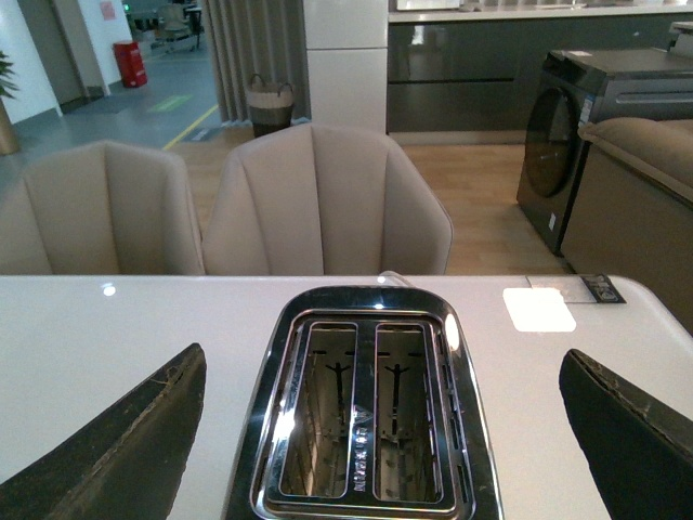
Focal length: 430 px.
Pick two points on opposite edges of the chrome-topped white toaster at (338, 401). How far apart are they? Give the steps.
Real size ~ 14.9 cm
Edges: (250, 401), (481, 401)
Apparent size = 481 - 250 = 231 px
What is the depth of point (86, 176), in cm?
84.5
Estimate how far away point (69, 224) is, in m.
0.855
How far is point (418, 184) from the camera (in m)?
0.861
